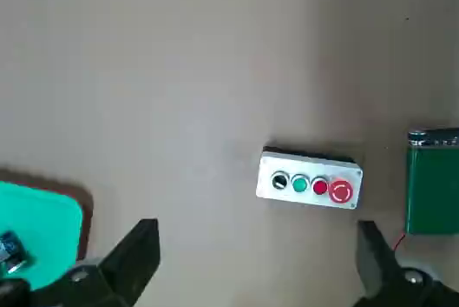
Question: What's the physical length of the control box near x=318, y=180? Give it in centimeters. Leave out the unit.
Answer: 17.1

